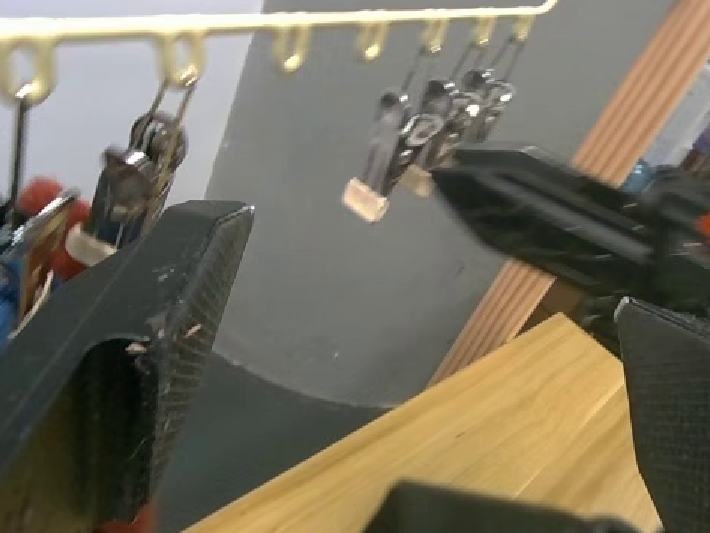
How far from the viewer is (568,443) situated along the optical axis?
46.3 centimetres

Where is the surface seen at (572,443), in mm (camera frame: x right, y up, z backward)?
(175, -143, -464)

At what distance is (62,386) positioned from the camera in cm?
6.1

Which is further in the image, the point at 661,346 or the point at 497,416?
the point at 497,416

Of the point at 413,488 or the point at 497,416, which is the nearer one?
the point at 413,488

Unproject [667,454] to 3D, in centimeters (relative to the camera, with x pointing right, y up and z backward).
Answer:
(4.7, -2.9, -8.6)

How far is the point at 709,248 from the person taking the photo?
0.169m

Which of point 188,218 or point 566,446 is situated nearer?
point 188,218

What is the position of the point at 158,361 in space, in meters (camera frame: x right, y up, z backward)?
(-0.021, -0.010, -0.065)

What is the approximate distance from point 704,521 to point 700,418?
0.014 metres

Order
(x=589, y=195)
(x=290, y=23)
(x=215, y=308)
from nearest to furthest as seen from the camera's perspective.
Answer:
(x=215, y=308) < (x=290, y=23) < (x=589, y=195)

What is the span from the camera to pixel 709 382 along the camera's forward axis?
0.259ft

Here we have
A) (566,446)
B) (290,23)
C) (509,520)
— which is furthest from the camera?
(566,446)

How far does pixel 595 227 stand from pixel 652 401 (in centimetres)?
9.2

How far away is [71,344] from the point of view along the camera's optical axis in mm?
64

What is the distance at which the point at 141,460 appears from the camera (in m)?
0.071

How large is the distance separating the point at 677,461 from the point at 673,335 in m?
0.019

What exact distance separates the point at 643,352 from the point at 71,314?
8.7 centimetres

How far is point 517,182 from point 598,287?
42 mm

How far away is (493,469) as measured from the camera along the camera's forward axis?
42.5 centimetres

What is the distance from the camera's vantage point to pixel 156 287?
0.070 metres

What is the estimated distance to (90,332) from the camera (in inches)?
2.55

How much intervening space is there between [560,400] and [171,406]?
490 mm
